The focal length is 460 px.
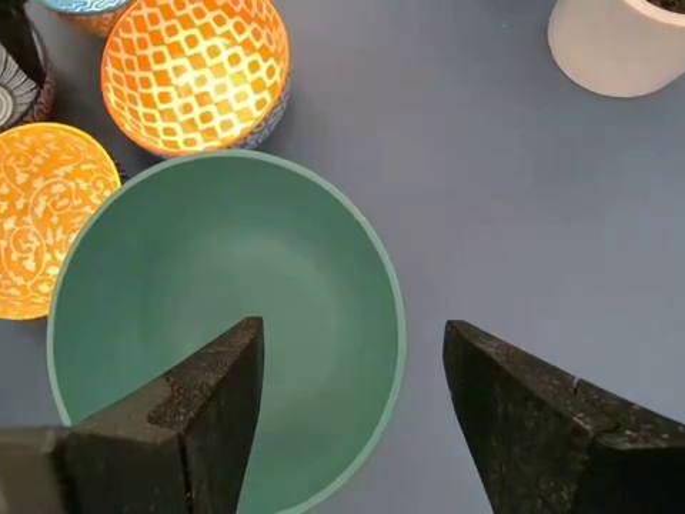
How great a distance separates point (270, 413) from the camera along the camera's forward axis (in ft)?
0.753

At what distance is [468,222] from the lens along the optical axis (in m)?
0.307

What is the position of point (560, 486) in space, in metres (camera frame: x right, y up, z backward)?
(0.030, -0.032, -0.065)

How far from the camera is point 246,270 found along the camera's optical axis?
0.797ft

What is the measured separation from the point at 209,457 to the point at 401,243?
9.84 inches

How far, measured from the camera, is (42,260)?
0.298 metres

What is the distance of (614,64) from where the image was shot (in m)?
0.292

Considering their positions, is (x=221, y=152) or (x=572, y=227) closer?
(x=221, y=152)

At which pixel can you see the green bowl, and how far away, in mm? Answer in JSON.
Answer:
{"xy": [221, 299], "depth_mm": 248}

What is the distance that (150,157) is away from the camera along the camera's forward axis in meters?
0.324

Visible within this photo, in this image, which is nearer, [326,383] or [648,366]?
[326,383]

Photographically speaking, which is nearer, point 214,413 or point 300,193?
point 214,413

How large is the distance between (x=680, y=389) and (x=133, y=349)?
1.028 feet

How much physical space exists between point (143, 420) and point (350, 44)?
0.331 m

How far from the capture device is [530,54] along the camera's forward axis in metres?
0.328

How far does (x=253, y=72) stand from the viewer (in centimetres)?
32.2

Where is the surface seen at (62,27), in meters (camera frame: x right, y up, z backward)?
(-0.225, 0.184, -0.350)

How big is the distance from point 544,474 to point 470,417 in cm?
2.4
